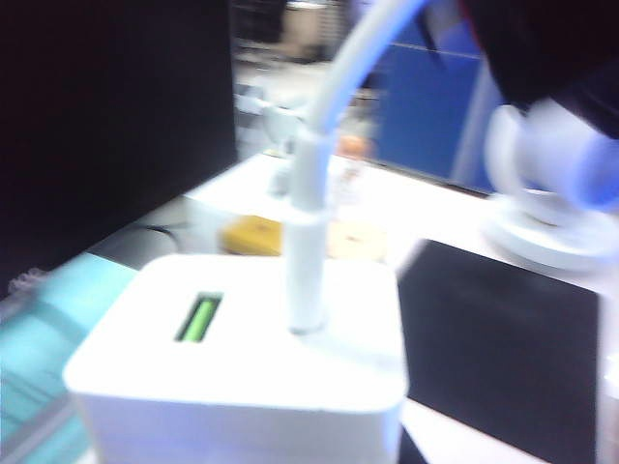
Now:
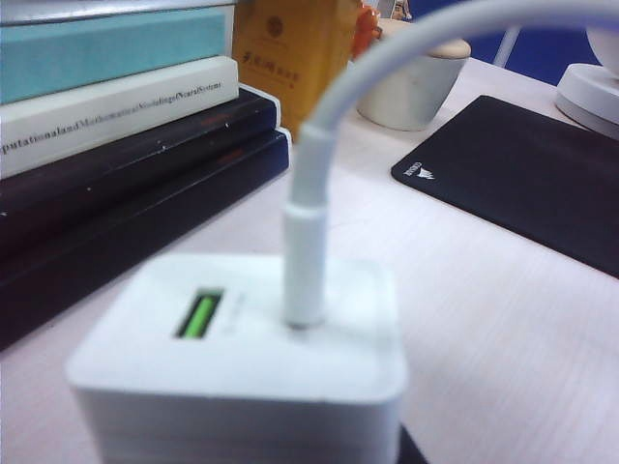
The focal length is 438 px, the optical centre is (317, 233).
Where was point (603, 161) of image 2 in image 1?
[511, 310]
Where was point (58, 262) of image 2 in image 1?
out of view
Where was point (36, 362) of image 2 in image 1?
out of view
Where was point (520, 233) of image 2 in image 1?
[431, 409]
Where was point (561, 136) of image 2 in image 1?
[482, 286]
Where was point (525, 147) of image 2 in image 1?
[450, 308]
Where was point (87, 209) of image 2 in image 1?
out of view
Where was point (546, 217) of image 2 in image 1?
[452, 389]
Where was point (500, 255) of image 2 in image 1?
[414, 435]
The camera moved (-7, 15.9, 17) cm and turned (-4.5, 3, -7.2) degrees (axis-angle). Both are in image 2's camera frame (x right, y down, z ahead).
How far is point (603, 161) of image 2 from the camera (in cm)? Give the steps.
Same point in image 1: (511, 310)
Lens distortion: small
Without the rotation = (511, 310) rotated by (4.5, -3, 7.2) degrees = (473, 295)
Disparity in y = 295 - 161 = 134 px
Pixels from centre = 295 - 233 = 62 px
Depth = (focal length · move down - pixels from centre · move ahead) / disparity = (438 · 15.9 - 62 · 17) / 134 = (6964.2 - 1054) / 134 = 5910.2 / 134 = 44.1 cm
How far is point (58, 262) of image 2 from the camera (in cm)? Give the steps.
Same point in image 1: out of view, so can't triangulate
Depth by eye ≈ 17.7 cm
